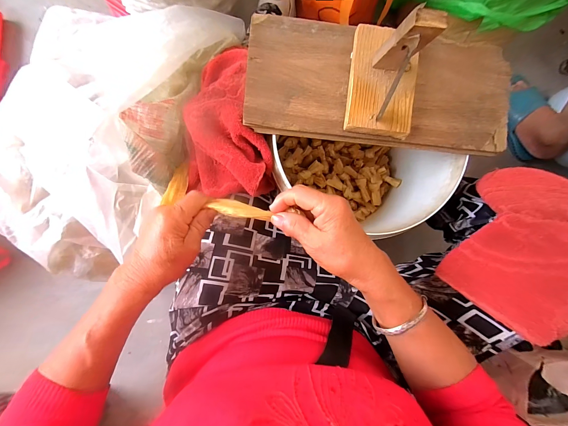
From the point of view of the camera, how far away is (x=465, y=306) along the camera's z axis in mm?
338

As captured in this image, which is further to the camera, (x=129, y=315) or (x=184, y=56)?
(x=184, y=56)

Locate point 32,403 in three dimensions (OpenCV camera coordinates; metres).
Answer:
(-0.229, 0.172, 0.237)

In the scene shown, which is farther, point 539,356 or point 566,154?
point 566,154

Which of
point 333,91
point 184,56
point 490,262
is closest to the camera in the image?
point 490,262

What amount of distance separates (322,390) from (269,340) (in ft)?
0.280

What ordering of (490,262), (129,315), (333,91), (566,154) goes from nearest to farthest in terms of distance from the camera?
(129,315), (490,262), (333,91), (566,154)

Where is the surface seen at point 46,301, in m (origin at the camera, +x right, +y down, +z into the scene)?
(-0.598, 0.223, 0.653)

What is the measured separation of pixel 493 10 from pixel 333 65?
415 mm

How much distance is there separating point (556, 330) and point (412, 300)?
0.174 meters

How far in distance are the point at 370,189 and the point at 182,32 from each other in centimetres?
45.5

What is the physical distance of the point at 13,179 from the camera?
0.478 m

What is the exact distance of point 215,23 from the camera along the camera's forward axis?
0.464m

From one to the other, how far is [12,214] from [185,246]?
43.8cm

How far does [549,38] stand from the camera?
79.7 cm

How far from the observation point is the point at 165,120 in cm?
39.6

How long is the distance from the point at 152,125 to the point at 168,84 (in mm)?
81

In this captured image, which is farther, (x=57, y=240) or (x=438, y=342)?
(x=57, y=240)

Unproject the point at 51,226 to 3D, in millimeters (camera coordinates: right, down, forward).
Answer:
(-399, 23, 444)

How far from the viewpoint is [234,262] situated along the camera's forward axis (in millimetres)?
391

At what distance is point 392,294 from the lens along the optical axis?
25.8 cm

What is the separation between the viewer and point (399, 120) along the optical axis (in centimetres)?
35.7

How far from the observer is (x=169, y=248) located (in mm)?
269
